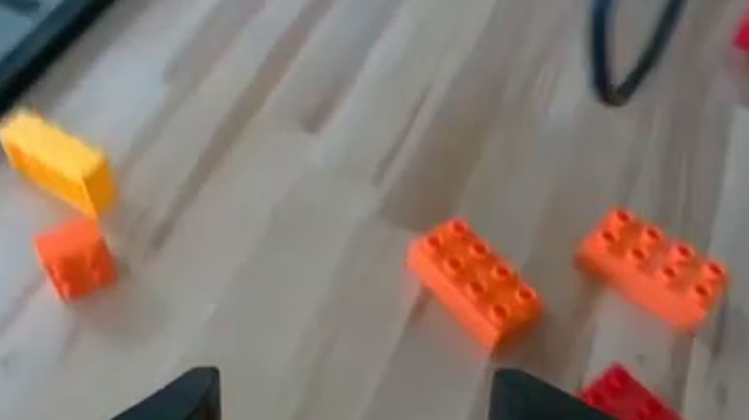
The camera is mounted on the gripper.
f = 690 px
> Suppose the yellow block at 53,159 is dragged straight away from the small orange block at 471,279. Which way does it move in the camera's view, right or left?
left
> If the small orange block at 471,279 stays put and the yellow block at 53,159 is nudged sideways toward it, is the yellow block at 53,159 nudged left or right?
right
